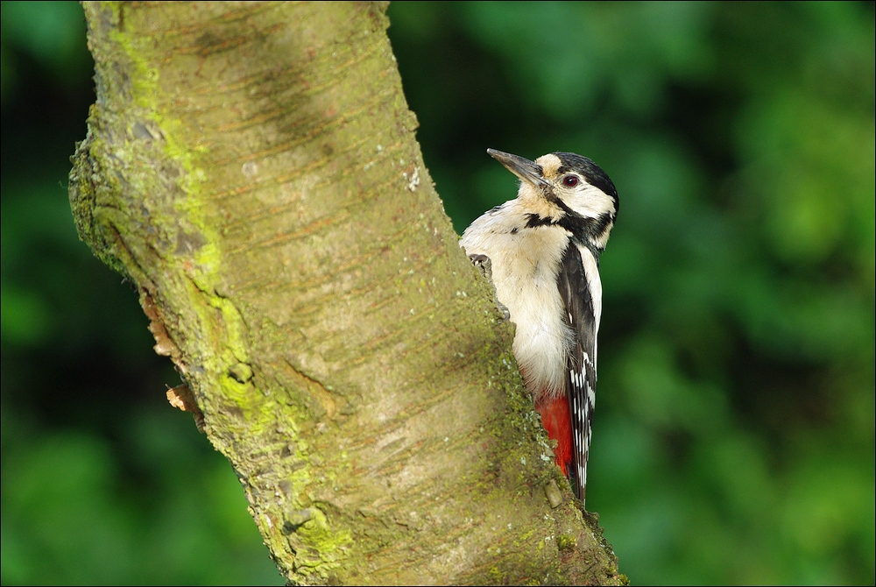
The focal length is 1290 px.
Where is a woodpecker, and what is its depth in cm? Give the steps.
Position in the image: (551, 288)
Endpoints: (540, 157), (582, 501)
Size in pixels = sqrt((582 - 540)^2 + (501 - 157)^2) = 347 px
Actual size ≈ 17.5 cm
Depth = focal length * actual size / size in pixels = 1290 * 17.5 / 347 = 65.1 cm
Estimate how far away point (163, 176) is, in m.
0.395
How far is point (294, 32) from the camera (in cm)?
39.1
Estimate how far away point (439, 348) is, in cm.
41.2
